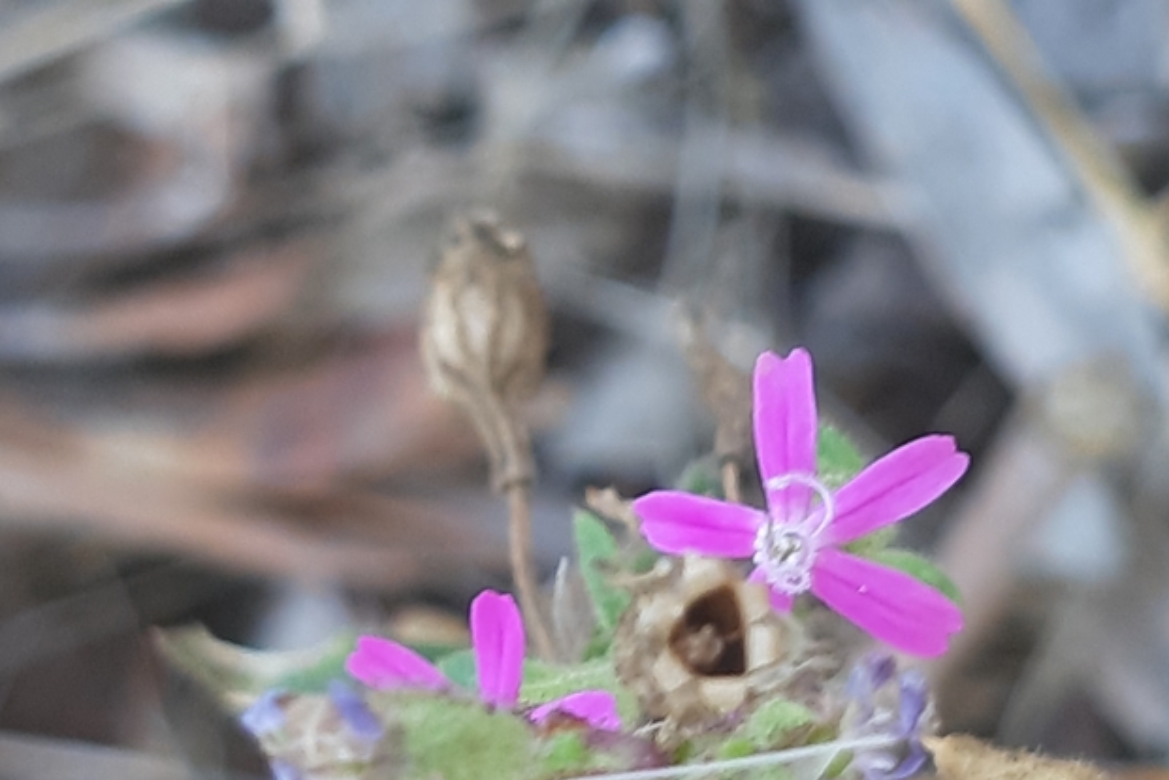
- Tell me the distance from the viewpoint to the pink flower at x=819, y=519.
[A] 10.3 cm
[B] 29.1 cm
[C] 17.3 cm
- A
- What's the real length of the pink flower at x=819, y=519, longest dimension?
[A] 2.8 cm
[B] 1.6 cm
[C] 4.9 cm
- B
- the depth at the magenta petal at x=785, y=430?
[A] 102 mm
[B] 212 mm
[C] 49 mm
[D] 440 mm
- A
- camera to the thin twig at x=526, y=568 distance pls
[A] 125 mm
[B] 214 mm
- A
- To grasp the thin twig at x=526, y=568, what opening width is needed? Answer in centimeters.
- 0.1 cm
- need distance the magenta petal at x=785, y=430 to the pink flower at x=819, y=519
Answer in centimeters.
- 0.5 cm
